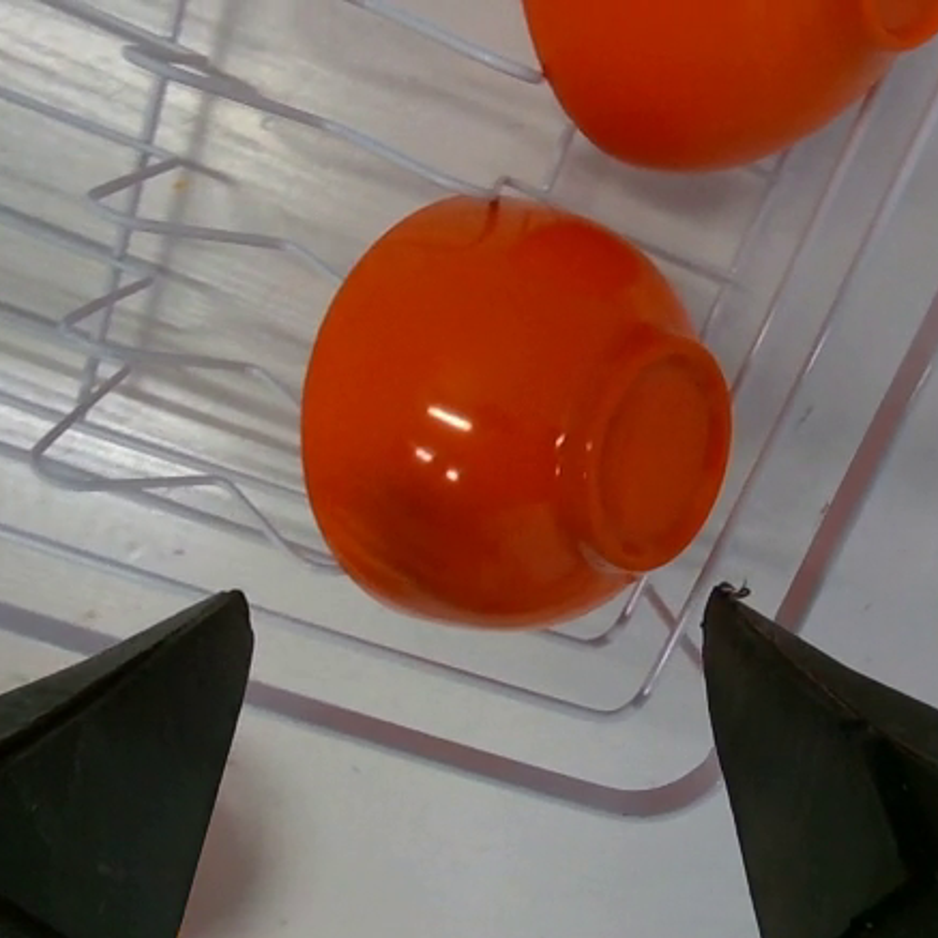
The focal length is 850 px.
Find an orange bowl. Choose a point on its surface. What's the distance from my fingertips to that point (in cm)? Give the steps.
Where the fingertips would meet: pixel (472, 615), depth ≈ 14.9 cm
Orange bowl: pixel (516, 428), depth ≈ 17.2 cm
Ahead = object depth − fingertip depth = 17.2 − 14.9 = 2.3 cm
Right of the fingertips ≈ 0.8 cm
Down from the fingertips ≈ -3.5 cm
Total distance = √(ahead² + right² + down²) = √(2.3² + 0.8² + (-3.5)²) = 4.3 cm
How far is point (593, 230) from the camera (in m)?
0.192
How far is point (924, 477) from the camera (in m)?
0.297
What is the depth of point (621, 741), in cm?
32.3
